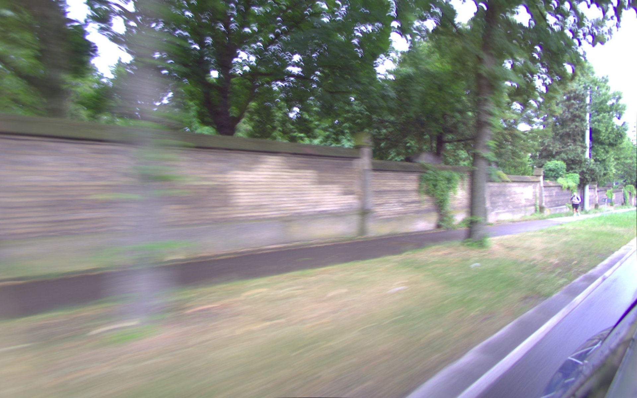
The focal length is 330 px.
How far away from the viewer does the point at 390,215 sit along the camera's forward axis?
443 inches

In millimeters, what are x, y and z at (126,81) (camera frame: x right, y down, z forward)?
(-1664, -969, 2917)

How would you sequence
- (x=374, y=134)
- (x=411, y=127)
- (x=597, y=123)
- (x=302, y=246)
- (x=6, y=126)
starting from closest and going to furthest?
(x=6, y=126), (x=302, y=246), (x=411, y=127), (x=374, y=134), (x=597, y=123)

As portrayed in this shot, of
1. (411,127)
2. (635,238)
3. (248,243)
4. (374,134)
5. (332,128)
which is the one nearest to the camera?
(248,243)

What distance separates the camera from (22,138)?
5131 mm

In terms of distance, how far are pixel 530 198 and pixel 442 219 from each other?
35.3ft

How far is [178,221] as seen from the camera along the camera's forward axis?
671 centimetres

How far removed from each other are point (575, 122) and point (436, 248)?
29090 millimetres

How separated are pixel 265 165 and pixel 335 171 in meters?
2.37

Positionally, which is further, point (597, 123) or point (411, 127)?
point (597, 123)

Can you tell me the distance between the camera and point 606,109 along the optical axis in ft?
114

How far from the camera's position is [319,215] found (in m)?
9.13

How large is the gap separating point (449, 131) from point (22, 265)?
1591 cm

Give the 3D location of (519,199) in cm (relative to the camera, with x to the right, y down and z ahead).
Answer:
(1183, 21, 1901)

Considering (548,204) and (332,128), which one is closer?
(332,128)

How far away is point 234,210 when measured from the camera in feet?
24.5

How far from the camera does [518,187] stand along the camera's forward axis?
18.9 metres

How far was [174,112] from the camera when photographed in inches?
121

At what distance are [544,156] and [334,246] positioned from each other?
32172mm

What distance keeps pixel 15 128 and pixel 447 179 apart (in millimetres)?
12968

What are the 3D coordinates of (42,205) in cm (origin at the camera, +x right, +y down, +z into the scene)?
(-439, 16, 532)

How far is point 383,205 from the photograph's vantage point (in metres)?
11.0

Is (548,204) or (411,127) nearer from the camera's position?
(411,127)
